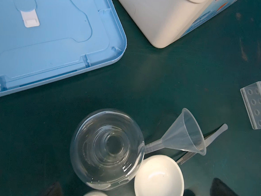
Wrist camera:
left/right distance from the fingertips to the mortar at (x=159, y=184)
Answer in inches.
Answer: 1.3 in to the right
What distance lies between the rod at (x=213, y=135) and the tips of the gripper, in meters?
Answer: 0.194 m
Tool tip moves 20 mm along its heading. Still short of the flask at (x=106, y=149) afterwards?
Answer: yes
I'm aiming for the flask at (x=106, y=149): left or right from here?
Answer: left
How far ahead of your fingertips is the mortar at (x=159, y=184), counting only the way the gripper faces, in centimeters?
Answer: 6.2 cm
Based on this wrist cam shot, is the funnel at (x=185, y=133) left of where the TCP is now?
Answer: no
